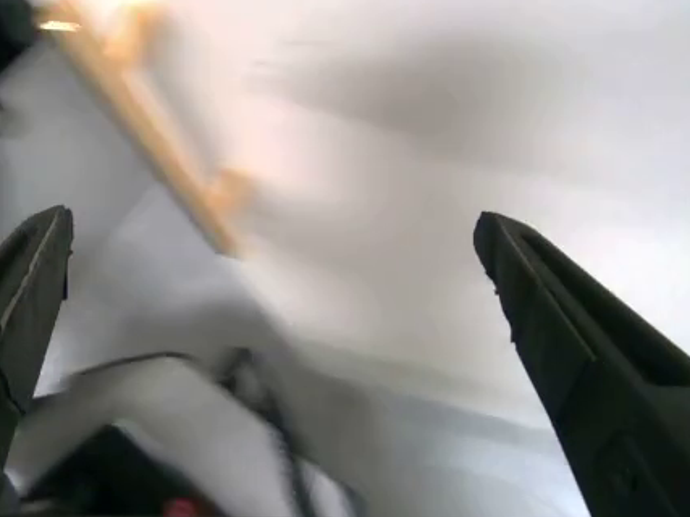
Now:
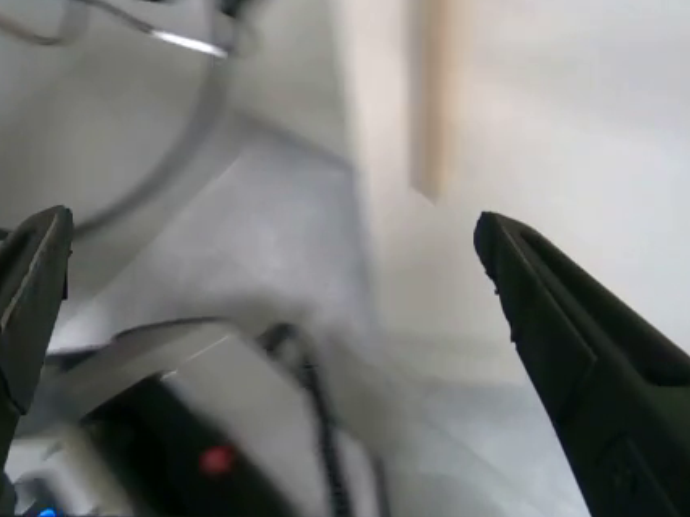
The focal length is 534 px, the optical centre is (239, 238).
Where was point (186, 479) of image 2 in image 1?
out of view
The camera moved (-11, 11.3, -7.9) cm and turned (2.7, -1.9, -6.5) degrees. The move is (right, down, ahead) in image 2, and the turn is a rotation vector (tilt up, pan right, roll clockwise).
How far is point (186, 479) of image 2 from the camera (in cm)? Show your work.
Match in image 1: out of view, so can't triangulate
Estimated depth ~ 57.3 cm
